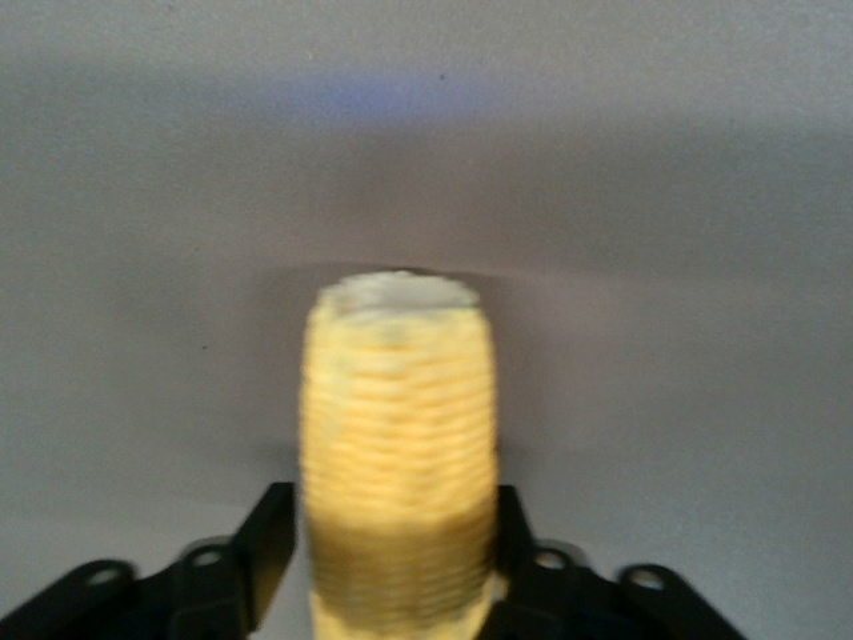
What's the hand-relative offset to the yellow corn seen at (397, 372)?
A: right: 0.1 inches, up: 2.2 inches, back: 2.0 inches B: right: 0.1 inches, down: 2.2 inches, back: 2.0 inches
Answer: A: right: 0.1 inches, up: 2.2 inches, back: 2.0 inches
